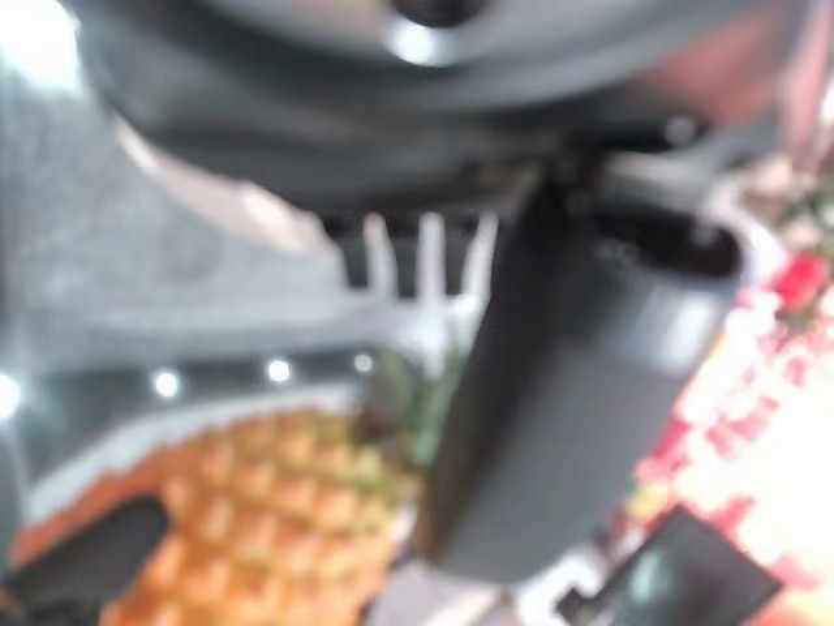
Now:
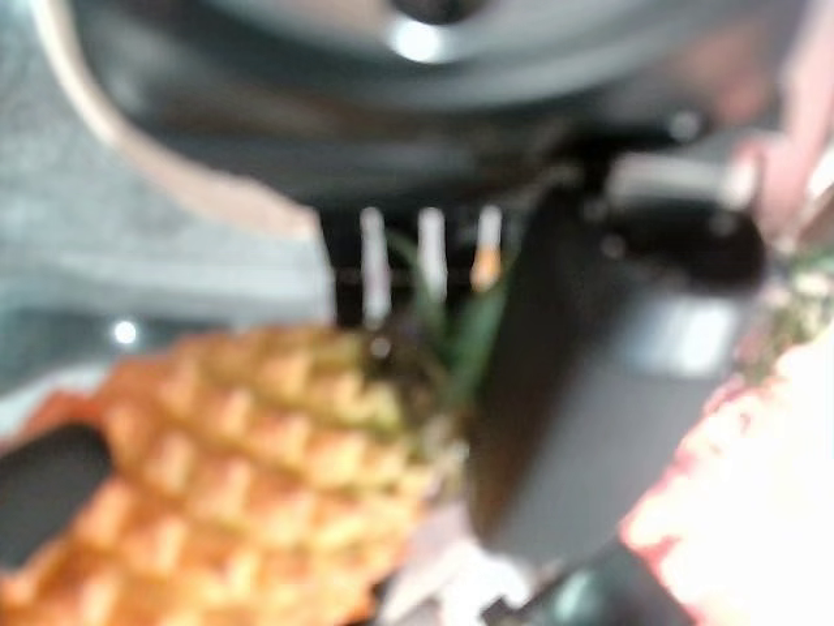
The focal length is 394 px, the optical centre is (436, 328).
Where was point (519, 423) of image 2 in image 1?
on the gripper
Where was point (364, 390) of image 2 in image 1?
moved
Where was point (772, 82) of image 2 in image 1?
on the gripper
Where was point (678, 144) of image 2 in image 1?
on the gripper
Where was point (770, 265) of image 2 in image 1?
on the gripper
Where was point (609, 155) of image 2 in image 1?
on the gripper
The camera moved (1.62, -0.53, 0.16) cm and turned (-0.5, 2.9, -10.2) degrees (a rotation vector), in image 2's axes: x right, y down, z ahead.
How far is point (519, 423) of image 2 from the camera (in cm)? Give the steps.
In image 1: it moves with the camera, so can't triangulate
Estimated depth: about 6.0 cm
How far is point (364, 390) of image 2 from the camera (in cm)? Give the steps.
In image 1: it moved, so can't triangulate
Estimated depth: about 9.3 cm
